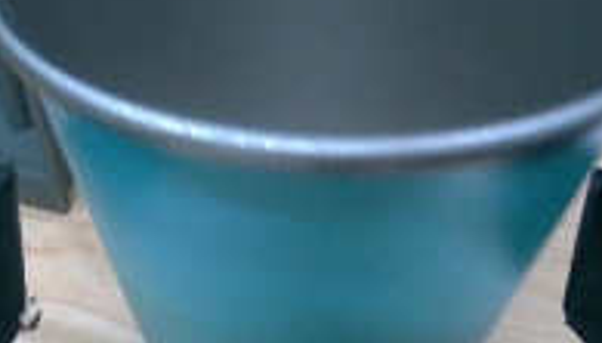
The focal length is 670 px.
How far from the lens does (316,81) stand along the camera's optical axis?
139mm

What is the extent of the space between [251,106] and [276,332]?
2.54 inches

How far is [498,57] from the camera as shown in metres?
0.121

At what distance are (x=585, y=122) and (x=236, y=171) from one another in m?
0.032

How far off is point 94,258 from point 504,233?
13.6 centimetres

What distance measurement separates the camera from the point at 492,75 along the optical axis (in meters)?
0.123

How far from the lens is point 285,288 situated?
2.99 inches

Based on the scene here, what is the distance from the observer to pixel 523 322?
176mm

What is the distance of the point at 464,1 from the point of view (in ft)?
0.404

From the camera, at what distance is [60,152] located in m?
0.190

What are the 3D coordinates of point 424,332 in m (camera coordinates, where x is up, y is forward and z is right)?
(-0.020, 0.087, 0.015)

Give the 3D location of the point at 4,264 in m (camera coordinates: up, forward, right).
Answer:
(-0.011, 0.079, -0.036)

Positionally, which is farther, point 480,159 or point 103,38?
point 103,38

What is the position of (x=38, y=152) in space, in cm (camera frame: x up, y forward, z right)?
(0.6, 19.2, -7.8)

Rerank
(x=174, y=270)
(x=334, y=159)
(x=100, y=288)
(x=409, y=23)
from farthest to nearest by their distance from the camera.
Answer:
(x=100, y=288), (x=409, y=23), (x=174, y=270), (x=334, y=159)

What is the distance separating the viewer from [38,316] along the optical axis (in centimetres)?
16.9

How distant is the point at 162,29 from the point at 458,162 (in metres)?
0.075

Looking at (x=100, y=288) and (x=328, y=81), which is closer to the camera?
(x=328, y=81)

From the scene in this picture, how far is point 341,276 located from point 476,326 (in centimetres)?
3.2

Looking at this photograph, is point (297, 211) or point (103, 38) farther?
point (103, 38)

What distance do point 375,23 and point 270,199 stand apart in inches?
3.02

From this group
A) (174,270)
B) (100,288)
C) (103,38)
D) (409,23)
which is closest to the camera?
(174,270)

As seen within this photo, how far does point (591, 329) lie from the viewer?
90 millimetres
